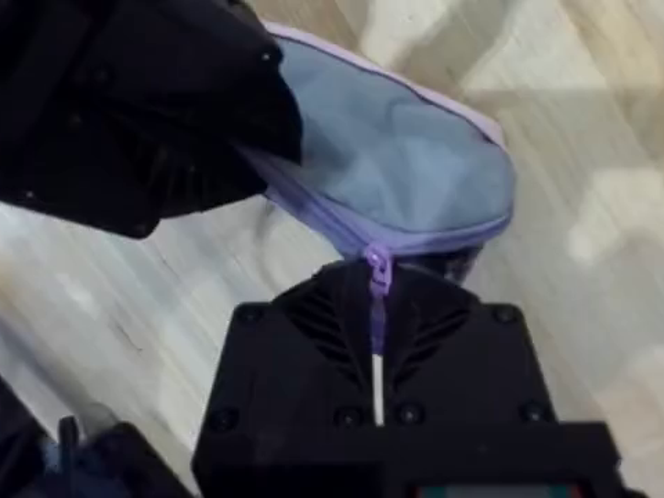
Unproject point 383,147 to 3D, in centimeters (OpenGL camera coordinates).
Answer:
(2.3, 4.4, -21.9)

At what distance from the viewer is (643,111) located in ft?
0.800

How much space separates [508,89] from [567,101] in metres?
0.031

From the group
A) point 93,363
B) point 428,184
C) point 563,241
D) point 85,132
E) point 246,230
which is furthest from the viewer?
point 93,363

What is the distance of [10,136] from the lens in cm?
13.4

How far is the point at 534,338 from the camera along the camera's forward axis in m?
0.295

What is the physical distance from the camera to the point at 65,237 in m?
0.352

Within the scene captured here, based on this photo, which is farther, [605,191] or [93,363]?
[93,363]

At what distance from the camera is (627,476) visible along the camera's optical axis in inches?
12.09

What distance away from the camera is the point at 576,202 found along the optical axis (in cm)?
26.5

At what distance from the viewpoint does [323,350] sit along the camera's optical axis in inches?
6.33

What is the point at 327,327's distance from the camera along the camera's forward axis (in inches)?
6.60

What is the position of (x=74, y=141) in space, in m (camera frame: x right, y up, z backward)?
(-0.077, 0.032, -0.157)

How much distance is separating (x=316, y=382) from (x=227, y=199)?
0.308ft

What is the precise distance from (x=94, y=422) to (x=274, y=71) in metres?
0.334

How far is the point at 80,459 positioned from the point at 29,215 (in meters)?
0.183

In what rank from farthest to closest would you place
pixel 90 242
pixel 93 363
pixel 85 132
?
pixel 93 363 → pixel 90 242 → pixel 85 132

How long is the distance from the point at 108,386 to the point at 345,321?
0.914ft

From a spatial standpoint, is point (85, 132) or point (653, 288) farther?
point (653, 288)

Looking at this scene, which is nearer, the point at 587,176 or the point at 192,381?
the point at 587,176

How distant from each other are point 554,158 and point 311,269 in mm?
154

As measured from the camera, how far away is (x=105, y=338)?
1.210ft

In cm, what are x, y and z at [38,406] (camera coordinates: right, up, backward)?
(-22.0, -11.8, -40.2)
